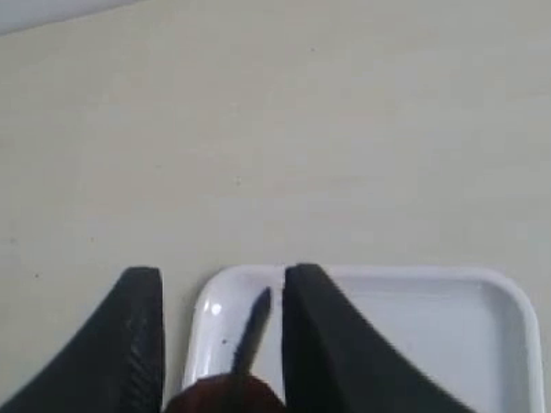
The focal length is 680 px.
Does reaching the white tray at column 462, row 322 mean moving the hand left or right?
right
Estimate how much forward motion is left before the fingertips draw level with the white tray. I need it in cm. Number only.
20.2
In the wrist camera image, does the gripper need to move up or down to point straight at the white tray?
down
